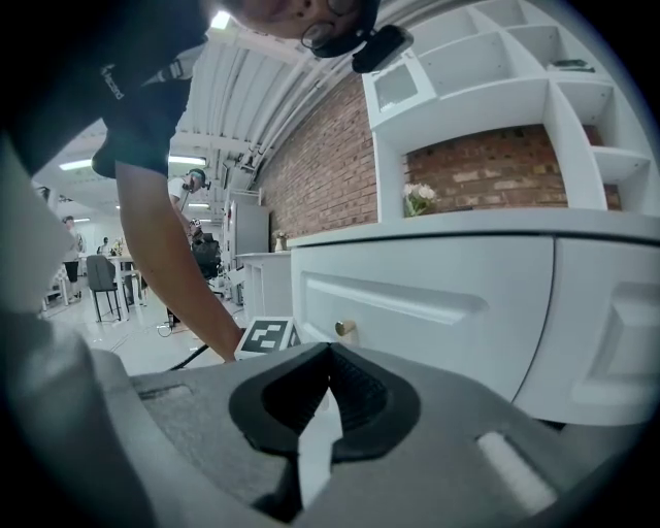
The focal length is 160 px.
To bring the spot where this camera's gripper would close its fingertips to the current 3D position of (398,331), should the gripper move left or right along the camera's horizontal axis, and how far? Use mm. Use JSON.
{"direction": "right", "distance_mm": 81}

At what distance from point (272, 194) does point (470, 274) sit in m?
2.851

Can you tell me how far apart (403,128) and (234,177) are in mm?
4039

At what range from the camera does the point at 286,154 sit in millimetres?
2046

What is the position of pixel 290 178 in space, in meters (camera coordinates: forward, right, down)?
(1.923, -0.558, -1.127)

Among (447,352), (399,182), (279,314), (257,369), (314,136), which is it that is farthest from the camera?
(314,136)

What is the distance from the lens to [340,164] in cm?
117.5

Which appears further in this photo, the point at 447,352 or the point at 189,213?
the point at 189,213

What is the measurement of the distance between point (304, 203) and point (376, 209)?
96.4cm

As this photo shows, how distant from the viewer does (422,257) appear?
0.137 m

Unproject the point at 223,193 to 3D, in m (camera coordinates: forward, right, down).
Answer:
(4.187, -3.494, -2.219)

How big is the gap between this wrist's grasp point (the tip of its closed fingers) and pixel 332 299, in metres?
0.142

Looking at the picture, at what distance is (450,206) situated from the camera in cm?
60.8

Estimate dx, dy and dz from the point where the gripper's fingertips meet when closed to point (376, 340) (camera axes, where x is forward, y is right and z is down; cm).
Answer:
(7.2, 6.4, 4.6)

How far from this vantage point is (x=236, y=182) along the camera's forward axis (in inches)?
132.12

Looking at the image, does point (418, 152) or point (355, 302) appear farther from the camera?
point (418, 152)

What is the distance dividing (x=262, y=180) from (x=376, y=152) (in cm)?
324.2

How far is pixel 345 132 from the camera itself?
1100mm

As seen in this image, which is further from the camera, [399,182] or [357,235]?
[399,182]

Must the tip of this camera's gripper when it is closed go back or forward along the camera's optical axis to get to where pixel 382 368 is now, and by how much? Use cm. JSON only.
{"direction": "back", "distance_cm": 3.8}

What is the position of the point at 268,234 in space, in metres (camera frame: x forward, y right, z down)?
(2.521, -1.072, -0.467)

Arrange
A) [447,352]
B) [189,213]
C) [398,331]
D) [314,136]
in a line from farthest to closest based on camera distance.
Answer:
[189,213], [314,136], [398,331], [447,352]

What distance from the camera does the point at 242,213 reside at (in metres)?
2.088

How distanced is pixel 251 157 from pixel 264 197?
83.0 centimetres

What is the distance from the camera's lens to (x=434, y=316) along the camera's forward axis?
0.127 m

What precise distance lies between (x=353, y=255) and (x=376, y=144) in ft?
2.027

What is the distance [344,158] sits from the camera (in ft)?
3.723
